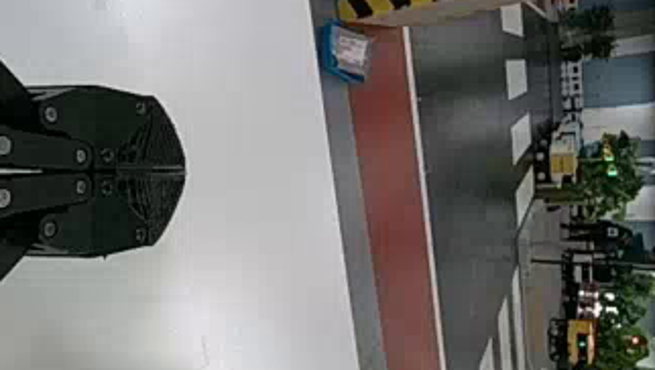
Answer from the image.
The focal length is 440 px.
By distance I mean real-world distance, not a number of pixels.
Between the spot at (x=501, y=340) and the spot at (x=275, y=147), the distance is 5.3 meters.
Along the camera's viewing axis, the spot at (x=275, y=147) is 0.4 meters out.
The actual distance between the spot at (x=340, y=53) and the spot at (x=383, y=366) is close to 1.7 meters.
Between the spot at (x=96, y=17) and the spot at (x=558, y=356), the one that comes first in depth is the spot at (x=96, y=17).
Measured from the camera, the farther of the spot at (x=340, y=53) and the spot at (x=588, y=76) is the spot at (x=588, y=76).
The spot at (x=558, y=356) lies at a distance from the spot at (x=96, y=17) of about 9.2 meters.
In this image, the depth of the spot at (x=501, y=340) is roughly 5.0 meters.
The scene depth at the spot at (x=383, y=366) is 2.5 meters.
